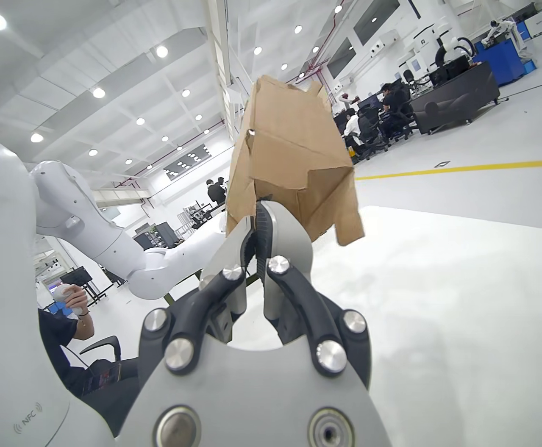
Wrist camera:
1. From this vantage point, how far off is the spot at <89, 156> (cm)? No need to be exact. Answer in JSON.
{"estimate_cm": 473}
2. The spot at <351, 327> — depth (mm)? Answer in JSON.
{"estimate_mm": 70}
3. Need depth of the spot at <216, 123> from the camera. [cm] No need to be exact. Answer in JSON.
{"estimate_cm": 667}
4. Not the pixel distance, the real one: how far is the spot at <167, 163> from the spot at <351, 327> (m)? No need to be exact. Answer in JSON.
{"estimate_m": 7.22}
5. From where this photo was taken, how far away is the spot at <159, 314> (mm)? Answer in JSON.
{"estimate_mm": 71}
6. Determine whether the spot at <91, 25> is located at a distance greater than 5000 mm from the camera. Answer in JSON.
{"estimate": false}
